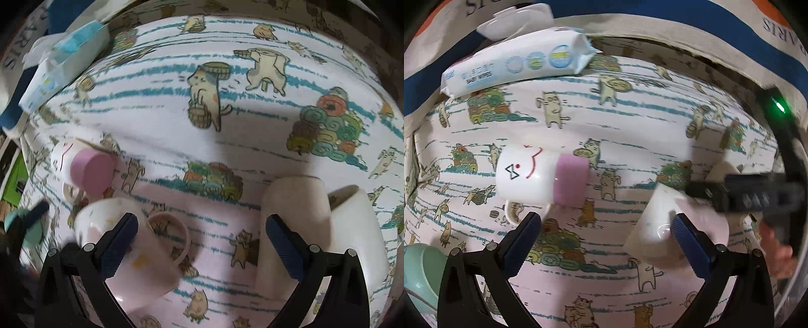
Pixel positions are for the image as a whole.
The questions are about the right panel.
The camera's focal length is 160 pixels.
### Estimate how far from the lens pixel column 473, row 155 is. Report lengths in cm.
20.3 centimeters

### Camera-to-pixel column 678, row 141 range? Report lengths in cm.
21.2 centimeters

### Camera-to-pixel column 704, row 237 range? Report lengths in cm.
6.9 centimeters

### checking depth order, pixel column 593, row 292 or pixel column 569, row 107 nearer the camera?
pixel column 593, row 292

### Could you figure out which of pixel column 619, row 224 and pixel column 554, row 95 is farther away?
pixel column 619, row 224

